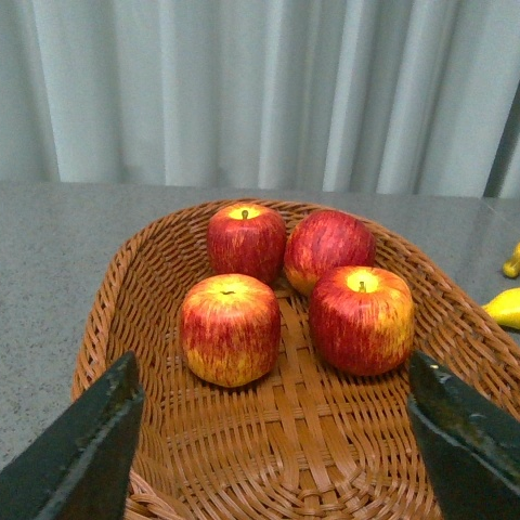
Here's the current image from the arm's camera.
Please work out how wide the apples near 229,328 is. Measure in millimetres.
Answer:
Maybe 63 mm.
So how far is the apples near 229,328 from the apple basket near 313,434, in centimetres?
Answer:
I'd say 8.0 cm.
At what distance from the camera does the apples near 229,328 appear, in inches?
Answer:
Its depth is about 9.8 in.
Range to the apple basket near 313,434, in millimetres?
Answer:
It's about 253 mm away.
